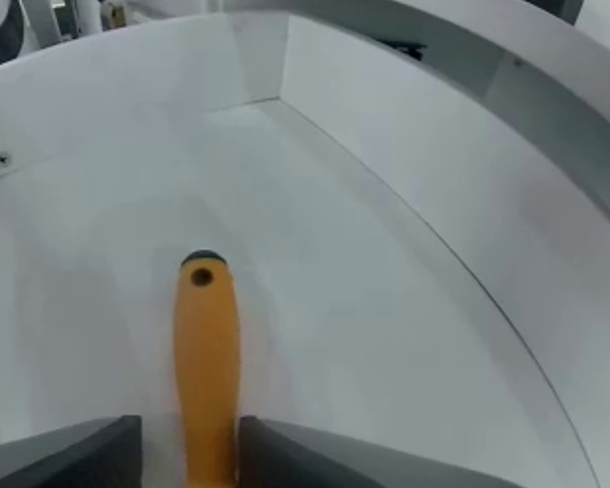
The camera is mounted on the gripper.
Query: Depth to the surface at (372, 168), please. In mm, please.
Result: About 221 mm from the camera.
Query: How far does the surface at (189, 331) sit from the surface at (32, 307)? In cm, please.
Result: It comes to 9.1 cm.
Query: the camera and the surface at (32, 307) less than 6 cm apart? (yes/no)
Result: No.
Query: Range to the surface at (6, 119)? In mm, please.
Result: Around 130 mm.
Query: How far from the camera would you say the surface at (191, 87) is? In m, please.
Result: Estimated at 0.214 m.
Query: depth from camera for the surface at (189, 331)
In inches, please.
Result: It's 4.1 in away.
